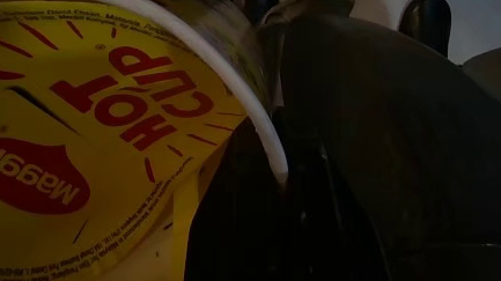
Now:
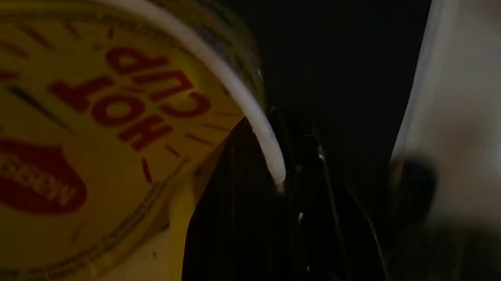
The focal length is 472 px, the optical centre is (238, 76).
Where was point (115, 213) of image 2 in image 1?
moved
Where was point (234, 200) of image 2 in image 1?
on the gripper
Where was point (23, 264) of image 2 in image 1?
on the gripper
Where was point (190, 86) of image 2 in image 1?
moved
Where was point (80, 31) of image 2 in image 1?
on the gripper
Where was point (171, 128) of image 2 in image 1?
moved
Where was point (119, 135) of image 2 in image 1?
moved
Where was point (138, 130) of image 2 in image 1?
moved
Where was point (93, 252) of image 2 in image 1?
moved
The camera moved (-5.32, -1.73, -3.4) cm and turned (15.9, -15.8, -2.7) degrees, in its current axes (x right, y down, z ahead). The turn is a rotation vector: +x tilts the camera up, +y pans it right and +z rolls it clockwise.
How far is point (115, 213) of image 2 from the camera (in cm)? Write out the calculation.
Match in image 1: it moved, so can't triangulate
Estimated depth ≈ 12.9 cm
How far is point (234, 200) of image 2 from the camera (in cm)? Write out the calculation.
Match in image 1: it moves with the camera, so can't triangulate
Estimated depth ≈ 7.4 cm
